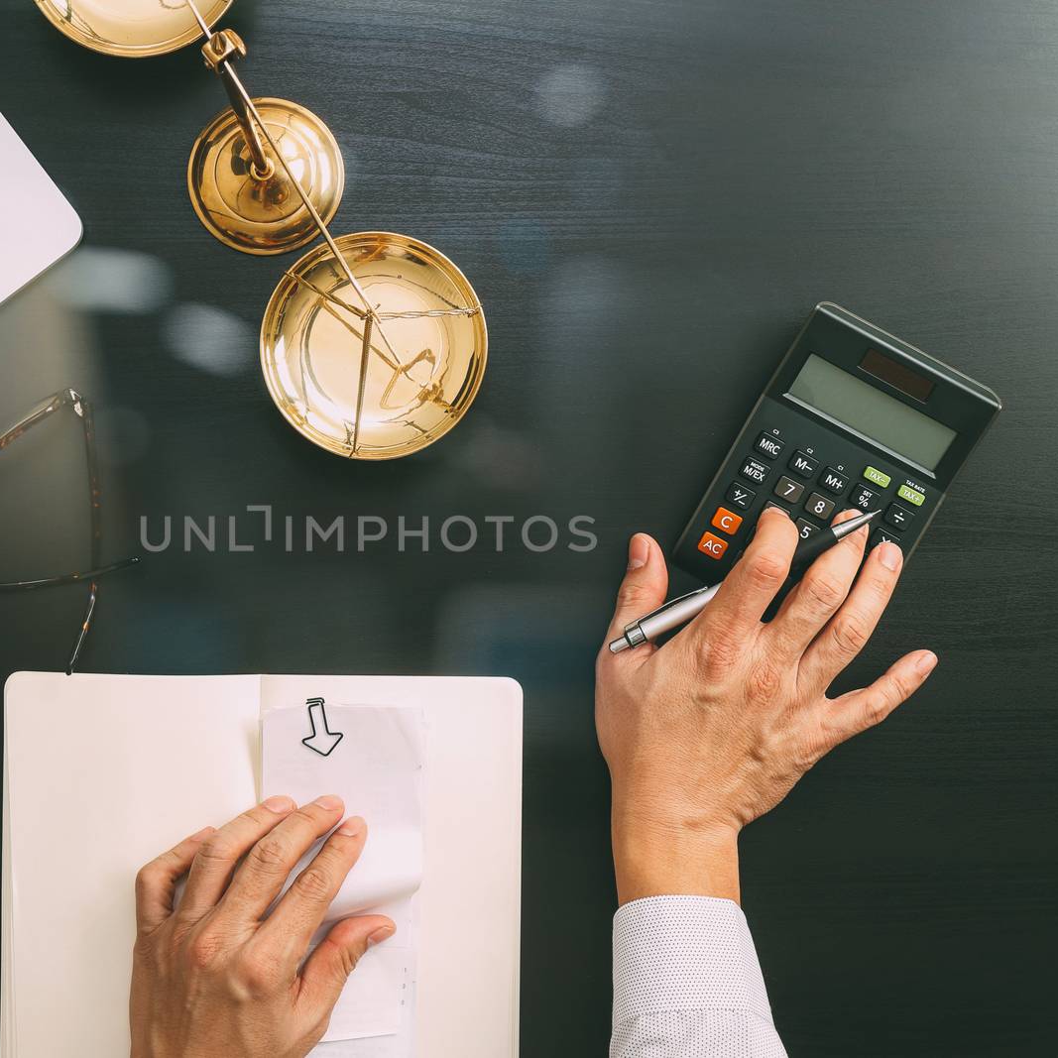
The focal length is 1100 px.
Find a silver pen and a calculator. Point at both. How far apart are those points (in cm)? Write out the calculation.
Silver pen: pixel (706, 595), depth ≈ 51.2 cm
Calculator: pixel (841, 443), depth ≈ 50.3 cm
Offset in the image plane ≈ 9.2 cm
Depth offset = 51.2 - 50.3 = 0.9 cm
Distance = √(offset in the image plane² + depth offset²) = √(9.2² + 0.9²) = 9.2 cm
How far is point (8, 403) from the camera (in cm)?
52.1
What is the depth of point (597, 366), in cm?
52.2
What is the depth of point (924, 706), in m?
0.525
